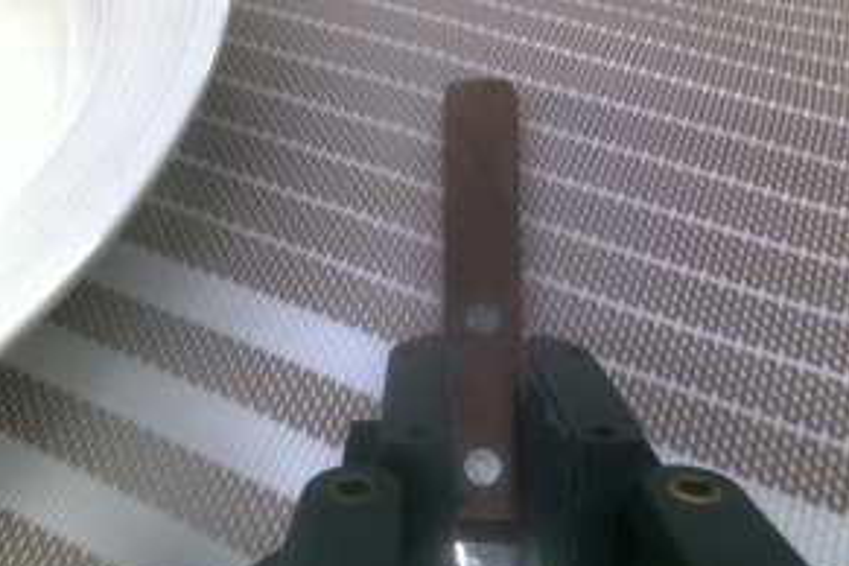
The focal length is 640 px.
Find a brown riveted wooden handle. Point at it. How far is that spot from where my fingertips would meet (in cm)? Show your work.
Where the fingertips would meet: at (478, 386), depth ≈ 11.2 cm
Brown riveted wooden handle: at (482, 106), depth ≈ 10.0 cm
Ahead = object depth − fingertip depth = 10.0 − 11.2 = -1.2 cm
Right of the fingertips ≈ 0.0 cm
Down from the fingertips ≈ -4.5 cm
Distance = √(ahead² + right² + down²) = √((-1.2)² + 0.0² + (-4.5)²) = 4.7 cm
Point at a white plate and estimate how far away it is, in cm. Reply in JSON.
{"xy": [1, 109], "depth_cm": 14.6}
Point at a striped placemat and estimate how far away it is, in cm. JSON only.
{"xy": [727, 115], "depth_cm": 14.0}
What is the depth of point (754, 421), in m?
0.108
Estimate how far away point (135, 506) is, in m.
0.109
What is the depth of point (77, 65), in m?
0.138
